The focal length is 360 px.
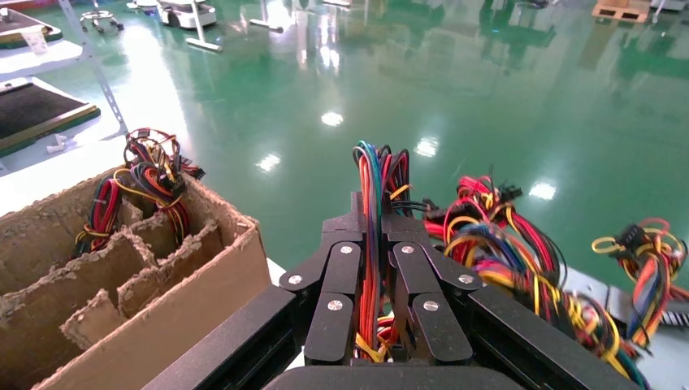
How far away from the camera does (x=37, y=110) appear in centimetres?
163.7

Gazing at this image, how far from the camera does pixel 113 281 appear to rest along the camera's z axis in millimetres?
457

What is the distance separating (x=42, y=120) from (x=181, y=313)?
176.4 cm

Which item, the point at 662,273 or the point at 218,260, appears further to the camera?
the point at 218,260

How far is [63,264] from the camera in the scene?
1.611ft

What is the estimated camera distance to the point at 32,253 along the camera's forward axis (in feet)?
1.508

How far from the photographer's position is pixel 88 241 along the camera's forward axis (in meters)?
0.489

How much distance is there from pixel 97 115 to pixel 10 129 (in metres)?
0.326

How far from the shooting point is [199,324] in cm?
39.6

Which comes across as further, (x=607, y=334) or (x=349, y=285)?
(x=607, y=334)

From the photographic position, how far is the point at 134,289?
397 millimetres

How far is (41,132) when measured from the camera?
154.1 centimetres

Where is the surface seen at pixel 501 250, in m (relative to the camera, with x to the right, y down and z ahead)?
(0.101, 0.034, 0.232)

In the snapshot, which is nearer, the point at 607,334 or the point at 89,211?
the point at 607,334

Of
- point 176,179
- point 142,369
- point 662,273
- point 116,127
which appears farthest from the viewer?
point 116,127

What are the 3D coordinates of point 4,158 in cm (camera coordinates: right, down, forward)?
(-142.1, -16.9, 145.7)

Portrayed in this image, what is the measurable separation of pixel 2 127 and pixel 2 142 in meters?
0.121

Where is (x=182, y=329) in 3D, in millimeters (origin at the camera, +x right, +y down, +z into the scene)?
(-177, 141, 379)

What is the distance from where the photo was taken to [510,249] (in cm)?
22.7

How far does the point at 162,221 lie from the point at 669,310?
55.0cm

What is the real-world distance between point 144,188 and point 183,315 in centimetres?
19.5

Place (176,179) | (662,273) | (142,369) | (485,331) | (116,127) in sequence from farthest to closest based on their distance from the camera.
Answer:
(116,127) → (176,179) → (142,369) → (662,273) → (485,331)

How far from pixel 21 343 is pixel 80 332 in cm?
10.9
